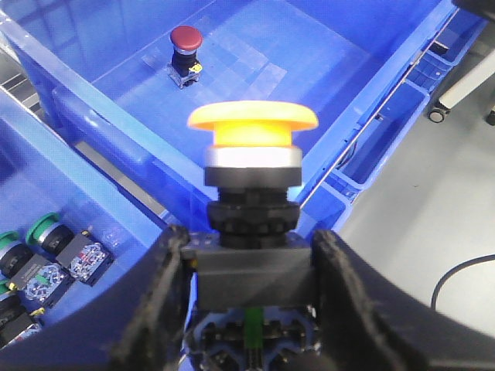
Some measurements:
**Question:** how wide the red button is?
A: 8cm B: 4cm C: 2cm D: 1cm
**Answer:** B: 4cm

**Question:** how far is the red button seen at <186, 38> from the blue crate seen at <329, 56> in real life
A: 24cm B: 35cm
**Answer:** A: 24cm

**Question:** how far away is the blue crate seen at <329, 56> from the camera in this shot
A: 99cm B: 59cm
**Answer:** B: 59cm

